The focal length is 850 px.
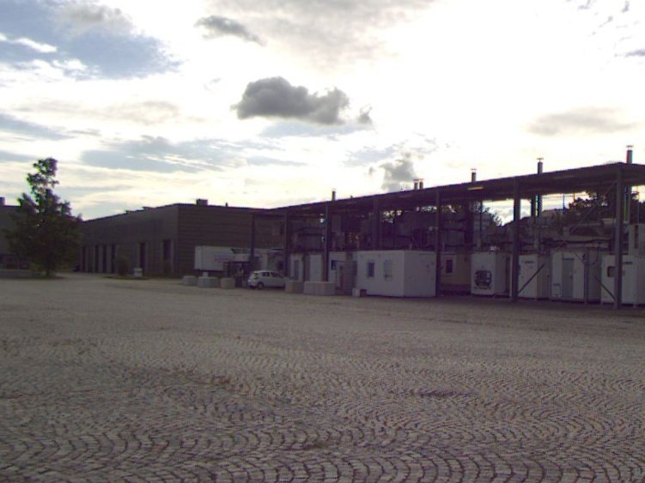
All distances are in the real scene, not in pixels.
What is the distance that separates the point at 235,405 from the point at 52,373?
3.62m

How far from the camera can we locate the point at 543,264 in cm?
4877

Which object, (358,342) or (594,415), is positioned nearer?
(594,415)

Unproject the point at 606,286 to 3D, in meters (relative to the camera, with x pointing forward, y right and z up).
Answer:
(43.10, 14.98, -2.24)

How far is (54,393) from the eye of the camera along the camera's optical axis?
31.0ft

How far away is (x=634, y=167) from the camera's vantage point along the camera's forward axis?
41077mm

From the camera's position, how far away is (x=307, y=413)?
8195mm

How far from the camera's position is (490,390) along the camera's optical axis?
9541mm

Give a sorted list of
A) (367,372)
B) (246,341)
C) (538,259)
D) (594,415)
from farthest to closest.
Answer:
(538,259), (246,341), (367,372), (594,415)

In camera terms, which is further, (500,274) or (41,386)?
(500,274)

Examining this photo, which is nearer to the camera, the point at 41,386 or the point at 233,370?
the point at 41,386

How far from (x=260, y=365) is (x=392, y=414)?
4.38 m

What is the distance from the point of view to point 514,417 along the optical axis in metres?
7.80

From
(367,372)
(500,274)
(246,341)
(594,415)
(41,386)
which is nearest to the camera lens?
(594,415)

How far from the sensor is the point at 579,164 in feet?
139

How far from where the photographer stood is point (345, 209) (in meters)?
70.4

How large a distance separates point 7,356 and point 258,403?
6.06 metres

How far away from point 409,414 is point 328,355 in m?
5.51

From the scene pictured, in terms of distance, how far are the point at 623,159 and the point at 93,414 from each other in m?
37.7

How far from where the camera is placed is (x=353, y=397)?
9105 mm

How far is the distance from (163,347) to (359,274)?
4320cm

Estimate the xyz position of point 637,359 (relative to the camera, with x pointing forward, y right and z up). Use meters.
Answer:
(13.15, 5.09, -1.83)

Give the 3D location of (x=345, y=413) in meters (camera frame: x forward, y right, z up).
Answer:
(8.09, 0.23, -1.59)
